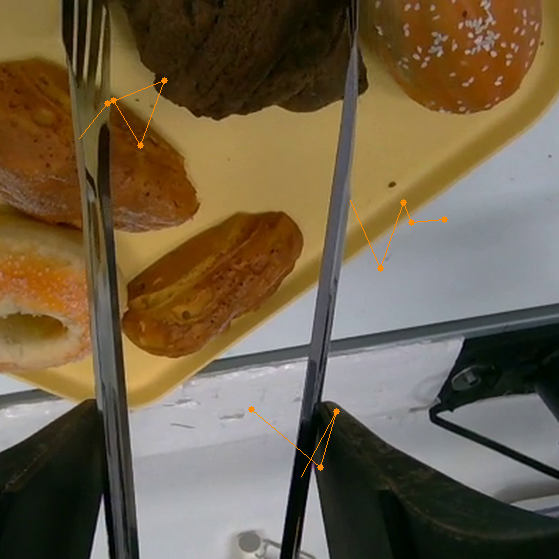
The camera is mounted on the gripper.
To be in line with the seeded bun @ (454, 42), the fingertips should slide 0.08 m to the right.
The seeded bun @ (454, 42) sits 0.18 m from the camera.
